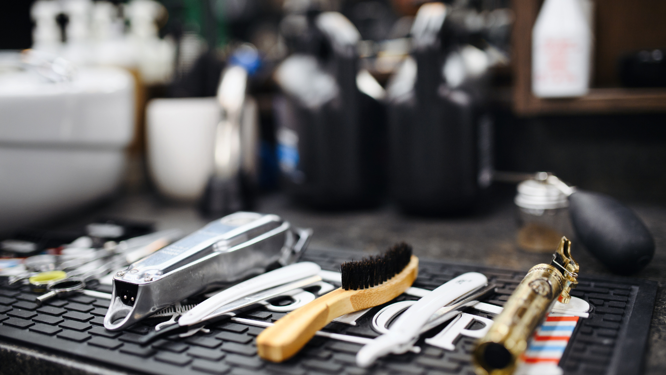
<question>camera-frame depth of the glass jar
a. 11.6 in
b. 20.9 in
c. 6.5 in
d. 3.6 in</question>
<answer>b</answer>
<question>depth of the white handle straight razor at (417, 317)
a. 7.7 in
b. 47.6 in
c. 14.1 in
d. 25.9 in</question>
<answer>c</answer>
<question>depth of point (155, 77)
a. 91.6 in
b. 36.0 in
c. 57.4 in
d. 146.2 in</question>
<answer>b</answer>
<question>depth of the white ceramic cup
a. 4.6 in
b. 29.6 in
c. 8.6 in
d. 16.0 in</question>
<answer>b</answer>
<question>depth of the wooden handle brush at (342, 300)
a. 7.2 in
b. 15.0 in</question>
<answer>b</answer>
